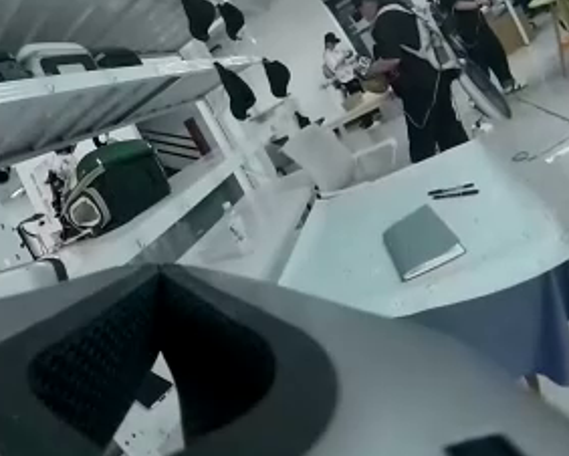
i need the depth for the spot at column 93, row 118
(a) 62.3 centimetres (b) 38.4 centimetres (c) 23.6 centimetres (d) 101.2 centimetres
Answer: d
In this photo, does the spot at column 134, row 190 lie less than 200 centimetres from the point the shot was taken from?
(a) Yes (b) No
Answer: a
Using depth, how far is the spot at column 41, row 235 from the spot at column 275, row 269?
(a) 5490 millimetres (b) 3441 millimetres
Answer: a
